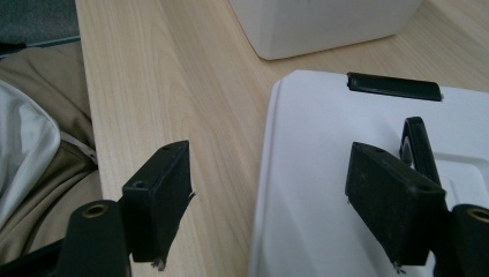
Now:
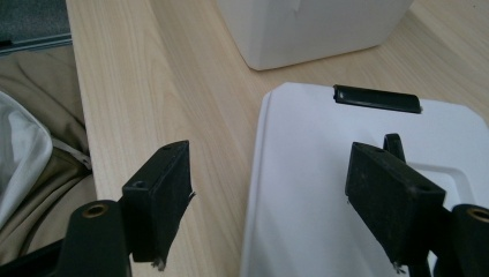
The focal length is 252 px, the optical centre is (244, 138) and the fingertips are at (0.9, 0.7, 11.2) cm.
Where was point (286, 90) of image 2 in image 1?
[297, 78]
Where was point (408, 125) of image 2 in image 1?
[429, 113]
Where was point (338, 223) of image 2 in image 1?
[343, 222]
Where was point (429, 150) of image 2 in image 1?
[452, 139]
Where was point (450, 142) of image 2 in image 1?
[475, 131]
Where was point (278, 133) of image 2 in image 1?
[289, 121]
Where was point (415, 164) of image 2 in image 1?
[438, 154]
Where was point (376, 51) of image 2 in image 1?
[391, 40]
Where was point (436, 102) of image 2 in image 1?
[457, 89]
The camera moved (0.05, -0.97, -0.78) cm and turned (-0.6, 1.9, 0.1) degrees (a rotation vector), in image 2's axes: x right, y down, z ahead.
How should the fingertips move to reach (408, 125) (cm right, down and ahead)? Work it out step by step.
Match in image 1: (429, 113)
Lens distortion: small
Without the rotation = (429, 113) rotated by (0.6, -1.9, -0.1) degrees = (417, 111)
Disparity in y = 111 - 125 = -14 px
Pixels from centre = 111 - 138 = -27 px
Depth = (focal length * move down - pixels from centre * move ahead) / disparity = (252 * (-0.97) - (-27) * (-0.78)) / (-14) = (-244.44 - 21.06) / (-14) = -265.5 / (-14) = 19.0 cm
Right of the camera: about 12.6 cm
Down from the camera: about -1.0 cm
From the fingertips = (right, down, depth) - fingertips = (12.6, -1.0, 19.0) - (0.9, 0.7, 11.2) = (11.7, -1.7, 7.8) cm
Between the fingers? no
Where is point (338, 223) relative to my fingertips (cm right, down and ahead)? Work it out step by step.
Match in image 1: (343, 222)
Lens distortion: small
Without the rotation = (343, 222) rotated by (0.6, -1.9, -0.1) degrees = (333, 218)
Disparity in x = 333 - 338 = -5 px, too small to triangulate
Estimated depth: about 15.1 cm
Right of the camera = (x - centre x) * depth / focal length = (338 - 244) * 15.1 / 252 = 5.6 cm
Down from the camera = (y - centre y) * depth / focal length = (223 - 138) * 15.1 / 252 = 5.1 cm
From the fingertips = (right, down, depth) - fingertips = (5.6, 5.1, 15.1) - (0.9, 0.7, 11.2) = (4.7, 4.4, 3.9) cm
Between the fingers? no
